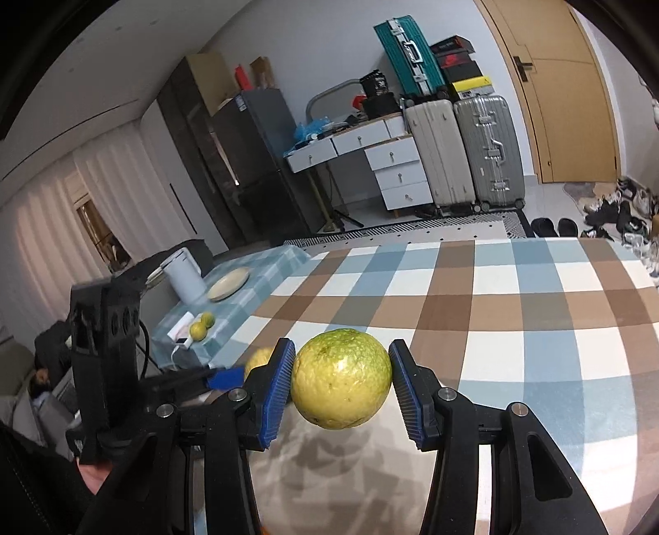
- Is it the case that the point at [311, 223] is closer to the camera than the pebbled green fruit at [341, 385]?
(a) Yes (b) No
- (b)
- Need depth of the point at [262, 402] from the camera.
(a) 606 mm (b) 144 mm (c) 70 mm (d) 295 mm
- (c)
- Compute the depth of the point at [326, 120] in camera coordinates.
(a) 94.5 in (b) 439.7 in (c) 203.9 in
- (a)
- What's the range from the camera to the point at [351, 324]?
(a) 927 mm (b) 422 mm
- (b)
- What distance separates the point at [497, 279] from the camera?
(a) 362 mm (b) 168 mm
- (a)
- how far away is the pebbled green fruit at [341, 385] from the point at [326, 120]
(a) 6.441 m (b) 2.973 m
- (b)
